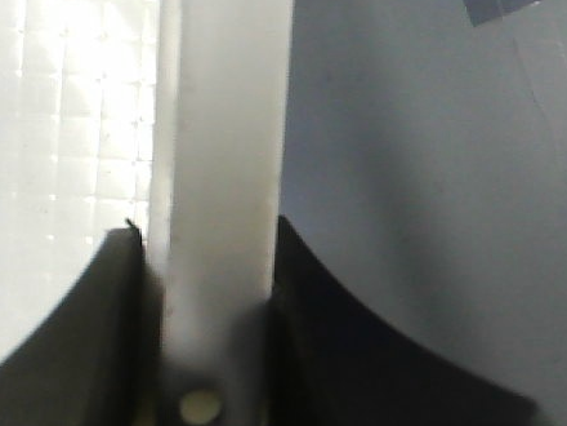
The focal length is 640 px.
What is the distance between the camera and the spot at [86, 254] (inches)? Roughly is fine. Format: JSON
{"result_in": 11}

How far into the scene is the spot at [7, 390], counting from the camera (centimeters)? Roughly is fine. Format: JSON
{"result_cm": 7}

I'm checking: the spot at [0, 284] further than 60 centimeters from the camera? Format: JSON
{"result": false}

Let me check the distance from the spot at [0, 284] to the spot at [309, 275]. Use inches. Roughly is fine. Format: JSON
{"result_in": 9}

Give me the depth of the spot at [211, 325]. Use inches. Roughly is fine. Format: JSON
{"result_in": 4}

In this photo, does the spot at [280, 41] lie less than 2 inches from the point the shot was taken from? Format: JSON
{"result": false}

